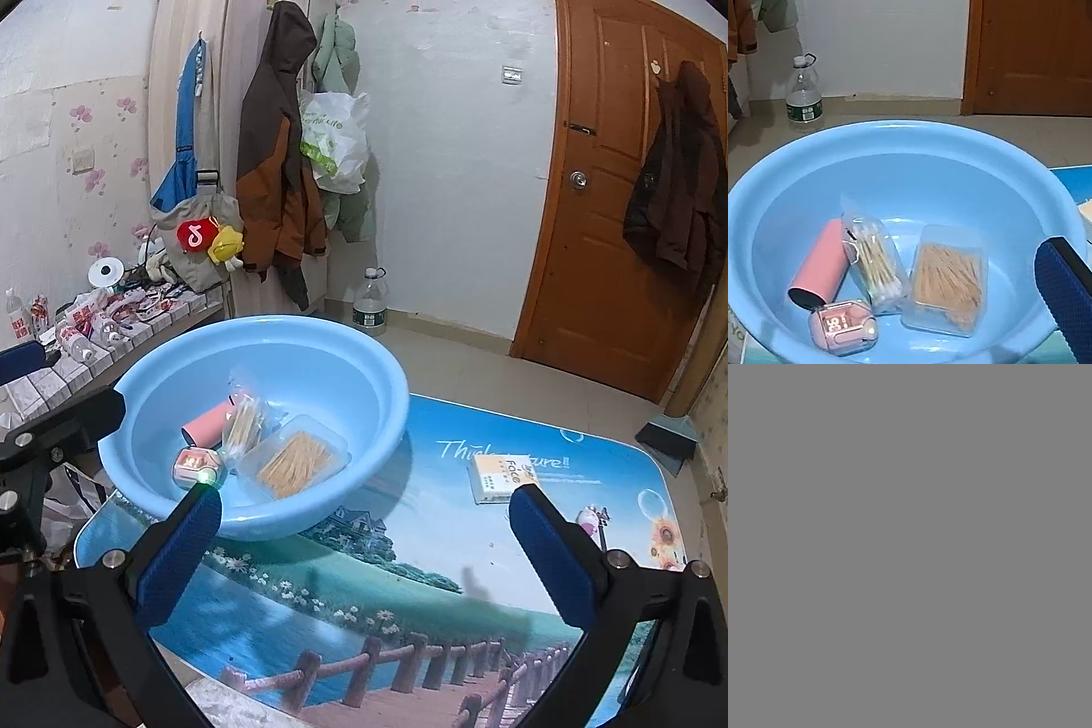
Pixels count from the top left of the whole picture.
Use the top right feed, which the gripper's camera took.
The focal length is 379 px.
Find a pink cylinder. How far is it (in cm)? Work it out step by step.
Position in the image: (822, 271)
Endpoints: (807, 256), (844, 275)
Apparent span = √((844 − 807)² + (275 − 256)²) = 42 px
True span ≈ 3.4 cm
Distance from the camera = focal length × true span ÷ apparent span = 379 × 3.4 ÷ 42 = 30.7 cm
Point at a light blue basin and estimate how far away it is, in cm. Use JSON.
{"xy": [1059, 201], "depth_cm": 25.4}
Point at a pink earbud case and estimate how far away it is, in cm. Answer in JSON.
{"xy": [843, 327], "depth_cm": 24.3}
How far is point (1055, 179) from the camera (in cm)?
27.3
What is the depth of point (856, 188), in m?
0.356
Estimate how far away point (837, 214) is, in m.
0.348
